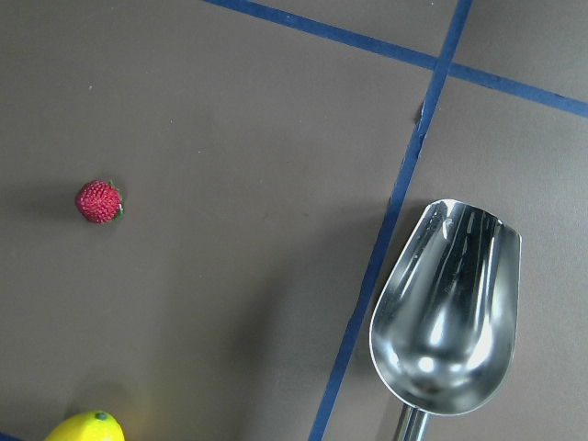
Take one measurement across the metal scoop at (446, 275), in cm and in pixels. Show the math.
Actual size ~ 14.6 cm
Opposite edges: (435, 413), (453, 201)
Size in the image = sqrt((453 - 435)**2 + (413 - 201)**2) = 213 px
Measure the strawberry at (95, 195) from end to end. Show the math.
Actual size ~ 3.2 cm
Opposite edges: (89, 182), (108, 220)
Size in the image = sqrt((108 - 89)**2 + (220 - 182)**2) = 42 px
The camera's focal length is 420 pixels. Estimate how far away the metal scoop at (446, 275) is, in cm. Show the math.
Depth = focal length * actual size / size in the image = 420 * 14.6 / 213 = 28.8 cm
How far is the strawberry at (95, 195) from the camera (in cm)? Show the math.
Depth = focal length * actual size / size in the image = 420 * 3.2 / 42 = 32.0 cm
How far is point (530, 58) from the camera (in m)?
0.31
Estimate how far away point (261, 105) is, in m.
0.33
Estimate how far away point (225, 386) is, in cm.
33.8
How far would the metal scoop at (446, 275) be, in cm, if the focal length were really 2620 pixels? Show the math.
Depth = focal length * actual size / size in the image = 2620 * 14.6 / 213 = 179.6 cm
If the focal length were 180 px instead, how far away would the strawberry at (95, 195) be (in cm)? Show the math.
Depth = focal length * actual size / size in the image = 180 * 3.2 / 42 = 13.7 cm
